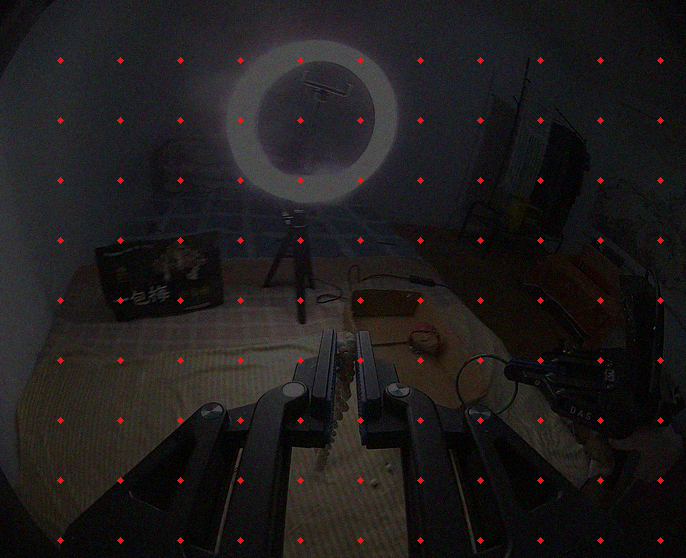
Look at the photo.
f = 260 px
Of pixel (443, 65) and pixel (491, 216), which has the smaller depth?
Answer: Pixel (443, 65).
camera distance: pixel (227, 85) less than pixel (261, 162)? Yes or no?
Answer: No.
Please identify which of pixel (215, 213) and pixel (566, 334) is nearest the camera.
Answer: Pixel (215, 213).
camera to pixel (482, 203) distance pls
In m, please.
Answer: About 1.784 meters.
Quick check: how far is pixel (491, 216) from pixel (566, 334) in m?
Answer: About 1.224 meters.
